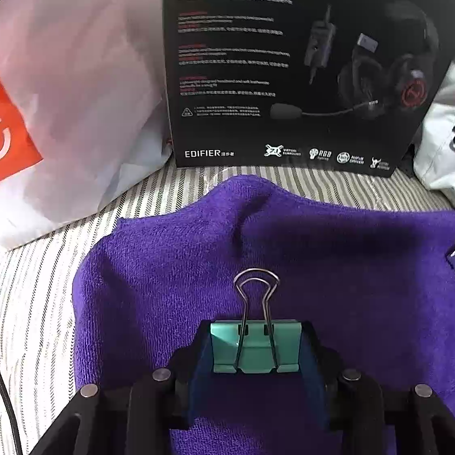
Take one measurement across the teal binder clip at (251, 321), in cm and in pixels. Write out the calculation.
True span ≈ 3.5 cm
Endpoints: (219, 321), (296, 321)
Span in the image = 296 - 219 = 77 px
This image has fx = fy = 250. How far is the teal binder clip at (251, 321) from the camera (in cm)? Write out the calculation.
Depth = focal length · true span / span in the image = 250 · 3.5 / 77 = 11.4 cm
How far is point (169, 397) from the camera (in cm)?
6.7
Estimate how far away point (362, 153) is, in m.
0.190
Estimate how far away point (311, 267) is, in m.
0.143
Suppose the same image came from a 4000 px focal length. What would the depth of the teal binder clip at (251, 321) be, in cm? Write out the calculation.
Depth = focal length · true span / span in the image = 4000 · 3.5 / 77 = 181.8 cm
